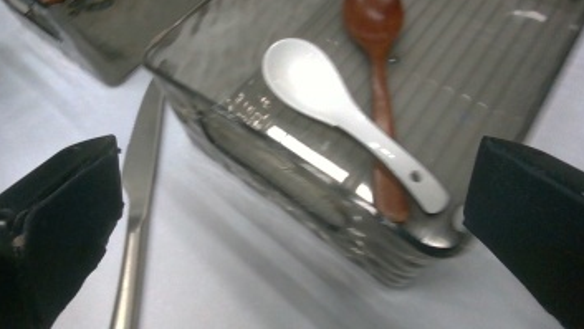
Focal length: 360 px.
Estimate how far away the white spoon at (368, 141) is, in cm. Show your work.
Real size ~ 13.4 cm
Opposite edges: (272, 45), (439, 212)
Apparent size = sqrt((439 - 272)**2 + (212 - 45)**2) = 236 px
Depth = focal length * real size / apparent size = 360 * 13.4 / 236 = 20.4 cm
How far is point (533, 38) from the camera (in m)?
0.236
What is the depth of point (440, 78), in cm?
23.0
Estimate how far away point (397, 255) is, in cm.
12.8
